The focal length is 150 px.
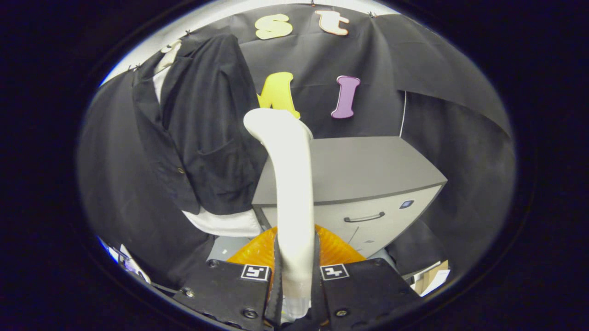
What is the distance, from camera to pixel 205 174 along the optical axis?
347mm

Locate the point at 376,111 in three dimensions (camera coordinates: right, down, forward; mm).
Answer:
(480, -402, 764)

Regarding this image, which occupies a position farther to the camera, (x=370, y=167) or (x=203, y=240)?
(x=203, y=240)

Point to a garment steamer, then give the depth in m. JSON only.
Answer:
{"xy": [290, 184], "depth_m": 0.126}

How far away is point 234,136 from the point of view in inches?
12.91

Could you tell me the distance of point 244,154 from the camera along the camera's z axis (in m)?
0.369

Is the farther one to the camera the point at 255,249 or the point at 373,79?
the point at 373,79

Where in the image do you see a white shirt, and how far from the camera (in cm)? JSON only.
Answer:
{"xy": [228, 224], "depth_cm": 44.9}

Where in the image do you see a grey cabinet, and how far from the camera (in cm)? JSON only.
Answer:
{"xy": [368, 174], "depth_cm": 35.4}

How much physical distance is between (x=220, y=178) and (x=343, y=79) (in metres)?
0.820

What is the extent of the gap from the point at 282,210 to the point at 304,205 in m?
0.020

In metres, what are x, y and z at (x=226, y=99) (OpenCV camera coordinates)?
(-0.166, -0.181, 0.277)

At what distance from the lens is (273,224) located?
13.96 inches

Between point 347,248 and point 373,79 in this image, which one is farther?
point 373,79

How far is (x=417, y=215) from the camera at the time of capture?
38.4 cm

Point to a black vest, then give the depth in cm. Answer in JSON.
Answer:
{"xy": [202, 128], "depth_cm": 29.0}

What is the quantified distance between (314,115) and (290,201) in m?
0.792

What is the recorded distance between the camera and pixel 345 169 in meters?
0.391

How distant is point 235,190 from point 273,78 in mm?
690

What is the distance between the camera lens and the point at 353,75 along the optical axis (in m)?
0.642

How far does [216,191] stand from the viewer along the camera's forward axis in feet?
1.208
